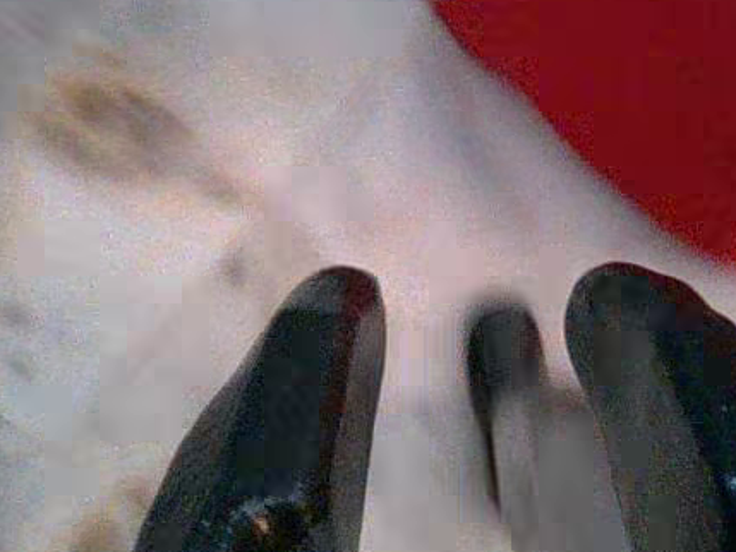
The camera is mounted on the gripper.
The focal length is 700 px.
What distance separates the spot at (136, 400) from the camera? approx. 65.0 centimeters
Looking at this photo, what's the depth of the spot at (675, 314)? approx. 7.6 centimeters
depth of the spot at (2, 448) approx. 66.6 centimeters
